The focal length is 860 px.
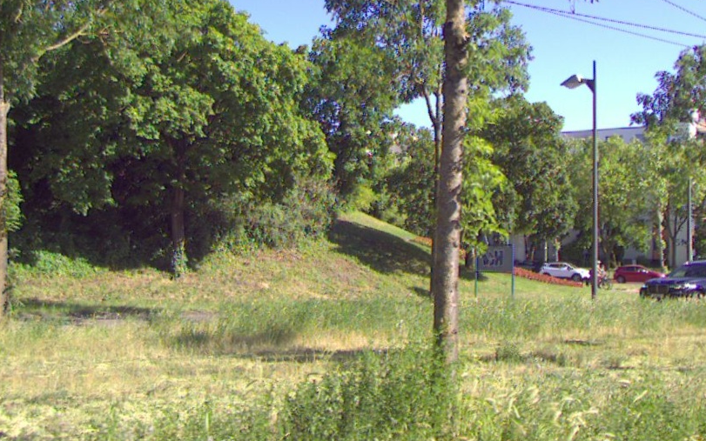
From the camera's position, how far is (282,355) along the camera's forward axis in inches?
428

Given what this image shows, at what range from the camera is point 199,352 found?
1112 cm

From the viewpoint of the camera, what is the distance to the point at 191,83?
30951mm

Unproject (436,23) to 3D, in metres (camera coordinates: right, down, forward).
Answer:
(0.45, -1.06, 4.94)

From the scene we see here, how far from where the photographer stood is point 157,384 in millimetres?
8302

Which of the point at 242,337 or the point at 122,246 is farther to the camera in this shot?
the point at 122,246

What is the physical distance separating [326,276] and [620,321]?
17.5m

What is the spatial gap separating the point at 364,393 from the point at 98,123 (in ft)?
88.4

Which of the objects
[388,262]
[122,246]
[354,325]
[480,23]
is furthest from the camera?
[388,262]

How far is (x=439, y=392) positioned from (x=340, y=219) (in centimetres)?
3741

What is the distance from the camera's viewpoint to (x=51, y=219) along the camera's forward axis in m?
30.8

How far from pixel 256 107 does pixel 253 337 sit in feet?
66.6

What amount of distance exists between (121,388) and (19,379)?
107 cm

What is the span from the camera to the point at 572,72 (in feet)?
77.6

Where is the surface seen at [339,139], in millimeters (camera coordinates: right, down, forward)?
(-857, -4026, 45146)

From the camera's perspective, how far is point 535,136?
4087 cm

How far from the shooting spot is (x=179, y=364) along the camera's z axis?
982cm

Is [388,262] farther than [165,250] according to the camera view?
Yes

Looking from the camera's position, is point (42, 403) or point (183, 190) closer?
point (42, 403)

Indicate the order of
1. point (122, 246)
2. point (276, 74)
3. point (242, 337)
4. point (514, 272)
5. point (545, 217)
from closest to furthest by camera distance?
point (242, 337) < point (276, 74) < point (122, 246) < point (545, 217) < point (514, 272)

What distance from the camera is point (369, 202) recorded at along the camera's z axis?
172 ft

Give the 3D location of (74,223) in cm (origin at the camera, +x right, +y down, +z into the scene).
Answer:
(-1025, 7, 3044)

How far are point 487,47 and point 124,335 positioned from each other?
8.74 metres
